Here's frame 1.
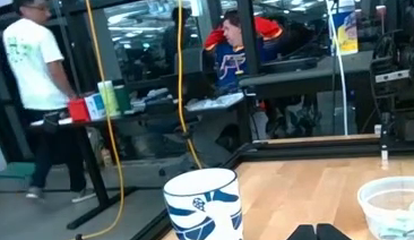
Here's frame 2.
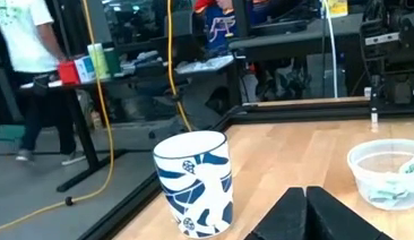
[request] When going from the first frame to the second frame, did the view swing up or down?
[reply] down
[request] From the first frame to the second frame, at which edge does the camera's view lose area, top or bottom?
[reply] top
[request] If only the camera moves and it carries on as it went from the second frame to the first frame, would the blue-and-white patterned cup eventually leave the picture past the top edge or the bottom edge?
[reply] the bottom edge
